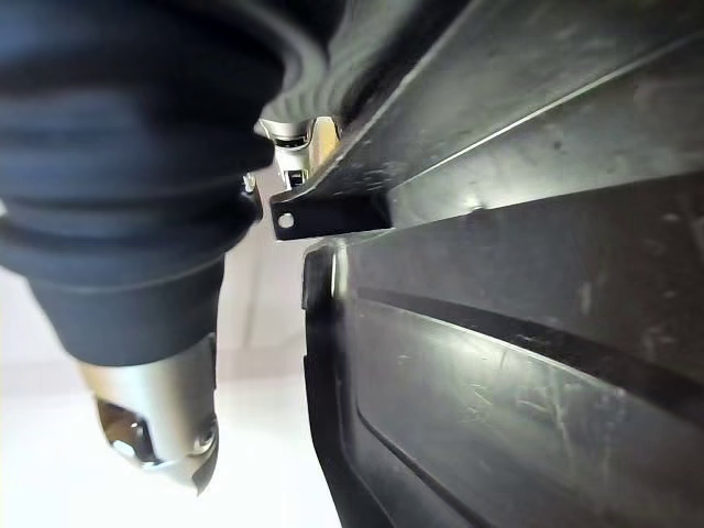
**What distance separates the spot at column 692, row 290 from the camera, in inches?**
about 3.0 in

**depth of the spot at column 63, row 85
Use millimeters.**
about 48 mm

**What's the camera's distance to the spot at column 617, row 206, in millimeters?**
about 87 mm

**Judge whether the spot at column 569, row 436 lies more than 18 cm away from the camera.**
no

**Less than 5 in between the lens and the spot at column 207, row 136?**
yes

